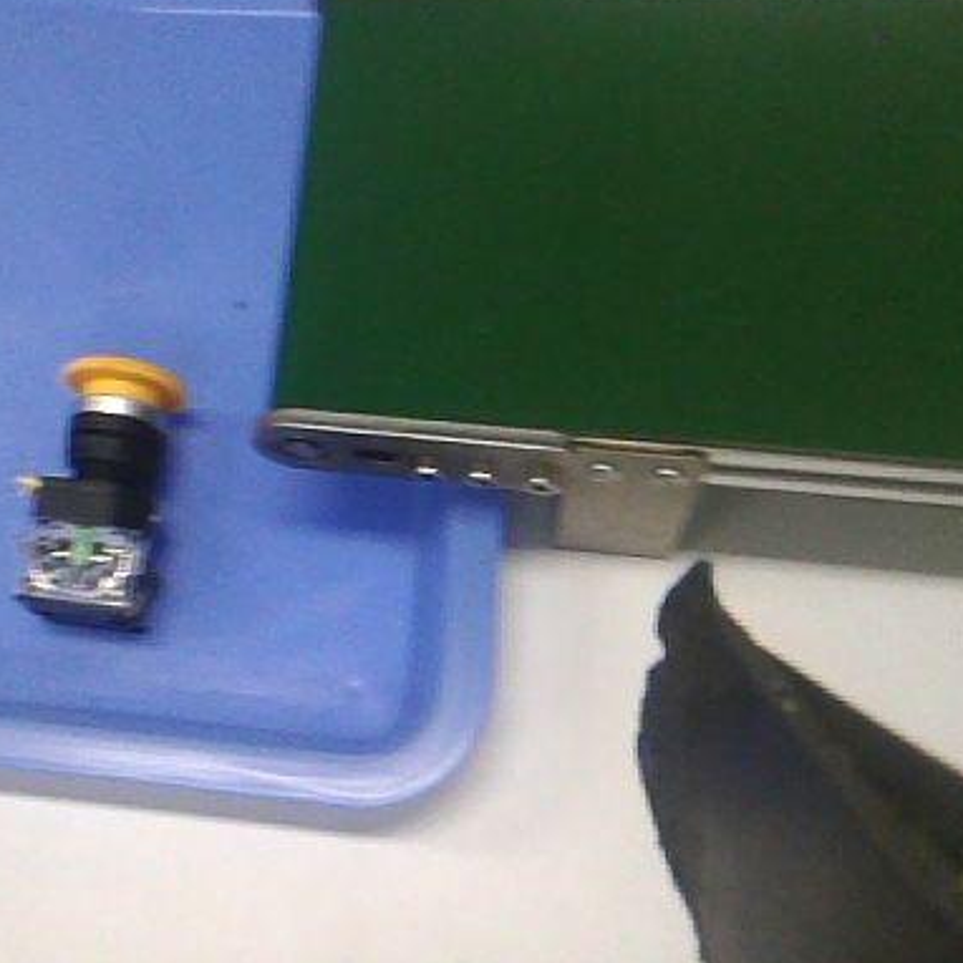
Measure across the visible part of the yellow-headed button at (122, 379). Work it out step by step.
Real size ≈ 3.7 cm
Endpoints: (67, 368), (188, 393)
Apparent size = √((188 − 67)² + (393 − 368)²) = 124 px
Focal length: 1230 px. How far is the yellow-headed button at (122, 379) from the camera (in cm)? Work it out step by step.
Depth = focal length × real size / apparent size = 1230 × 3.7 / 124 = 36.7 cm
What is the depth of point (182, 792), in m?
0.347
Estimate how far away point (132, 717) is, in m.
0.350
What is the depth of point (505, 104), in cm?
35.4
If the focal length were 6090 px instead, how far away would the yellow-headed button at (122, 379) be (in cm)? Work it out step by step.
Depth = focal length × real size / apparent size = 6090 × 3.7 / 124 = 181.7 cm
